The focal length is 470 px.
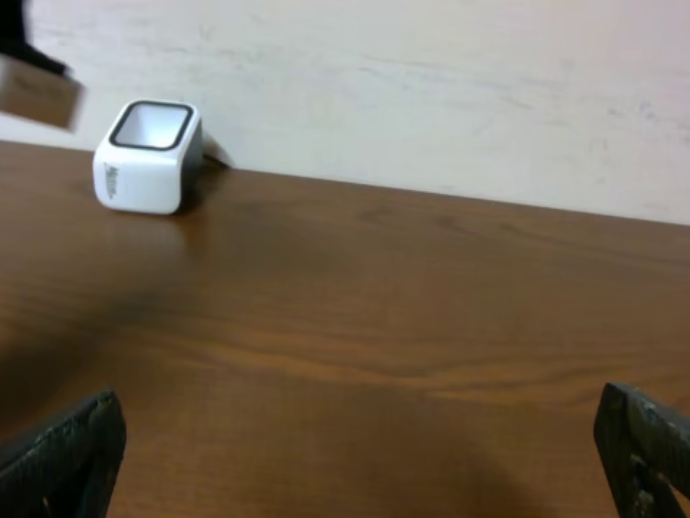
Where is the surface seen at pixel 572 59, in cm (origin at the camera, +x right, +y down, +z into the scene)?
(25.1, -21.9, 50.5)

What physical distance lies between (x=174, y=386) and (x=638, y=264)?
0.484m

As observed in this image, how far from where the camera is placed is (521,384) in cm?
33.2

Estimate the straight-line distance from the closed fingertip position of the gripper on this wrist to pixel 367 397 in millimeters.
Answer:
221

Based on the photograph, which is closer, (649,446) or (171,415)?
(649,446)

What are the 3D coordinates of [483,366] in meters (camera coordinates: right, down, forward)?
(0.103, 0.079, 0.344)

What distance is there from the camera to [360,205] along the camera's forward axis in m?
0.557

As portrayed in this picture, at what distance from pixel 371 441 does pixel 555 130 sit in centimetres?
44.2

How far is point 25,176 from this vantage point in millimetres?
529

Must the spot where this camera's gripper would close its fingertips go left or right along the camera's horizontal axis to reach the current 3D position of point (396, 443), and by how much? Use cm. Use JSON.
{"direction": "right", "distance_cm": 3.0}

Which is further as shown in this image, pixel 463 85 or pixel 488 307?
pixel 463 85

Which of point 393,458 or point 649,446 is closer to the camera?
point 649,446

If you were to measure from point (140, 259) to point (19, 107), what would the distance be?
240 mm

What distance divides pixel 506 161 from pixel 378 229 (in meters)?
0.196

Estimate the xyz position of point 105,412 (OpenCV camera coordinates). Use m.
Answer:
(-0.046, 0.029, 0.090)

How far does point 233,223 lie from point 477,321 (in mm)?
262

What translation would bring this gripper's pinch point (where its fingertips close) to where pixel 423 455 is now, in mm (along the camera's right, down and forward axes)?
(45, 82, 180)

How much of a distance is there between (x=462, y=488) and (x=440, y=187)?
1.336 feet

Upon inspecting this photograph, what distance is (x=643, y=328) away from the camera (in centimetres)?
40.4

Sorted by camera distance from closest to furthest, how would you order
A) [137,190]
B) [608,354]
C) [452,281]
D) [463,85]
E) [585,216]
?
[608,354], [452,281], [137,190], [463,85], [585,216]

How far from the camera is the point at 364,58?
522 mm

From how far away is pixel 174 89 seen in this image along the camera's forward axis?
21.95 inches

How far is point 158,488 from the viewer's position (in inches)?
9.56

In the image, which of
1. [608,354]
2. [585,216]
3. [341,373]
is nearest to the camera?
[341,373]

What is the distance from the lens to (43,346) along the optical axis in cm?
31.8

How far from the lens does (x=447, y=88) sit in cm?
53.2

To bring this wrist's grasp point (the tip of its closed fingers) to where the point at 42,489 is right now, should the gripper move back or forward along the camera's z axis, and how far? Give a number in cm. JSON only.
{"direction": "back", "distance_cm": 2.2}
